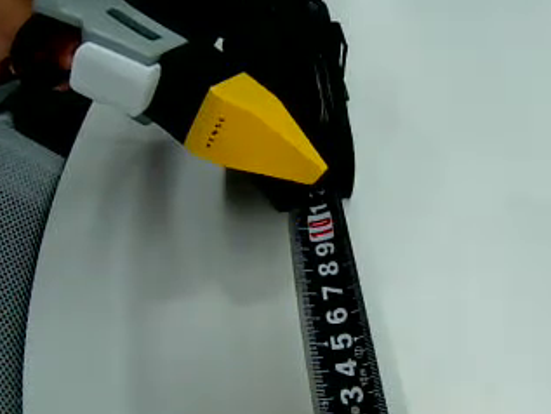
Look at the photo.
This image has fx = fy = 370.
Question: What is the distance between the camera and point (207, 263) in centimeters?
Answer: 17.4cm

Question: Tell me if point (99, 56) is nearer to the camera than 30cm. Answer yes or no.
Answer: yes

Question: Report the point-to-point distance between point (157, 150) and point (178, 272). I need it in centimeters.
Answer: 9.3cm

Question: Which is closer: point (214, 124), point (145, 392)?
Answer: point (214, 124)

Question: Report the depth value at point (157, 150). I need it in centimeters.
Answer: 23.3cm

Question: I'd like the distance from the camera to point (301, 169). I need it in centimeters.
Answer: 13.0cm

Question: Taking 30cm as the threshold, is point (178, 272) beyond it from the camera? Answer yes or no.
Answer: no

